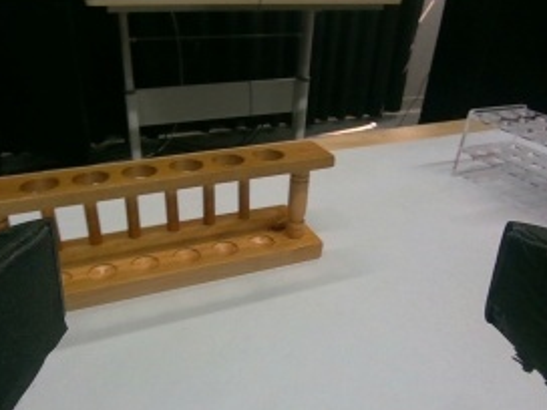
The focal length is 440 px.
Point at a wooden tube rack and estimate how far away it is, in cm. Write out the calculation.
Pixel: (143, 260)
Endpoints: (138, 161), (154, 291)
Size in the image = √((154 - 138)² + (291 - 161)²) = 131 px
Real size ≈ 9.0 cm
Depth = focal length · real size / size in the image = 440 · 9.0 / 131 = 30.2 cm
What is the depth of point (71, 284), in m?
0.29
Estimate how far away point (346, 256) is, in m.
0.35
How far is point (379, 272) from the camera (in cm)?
33.1
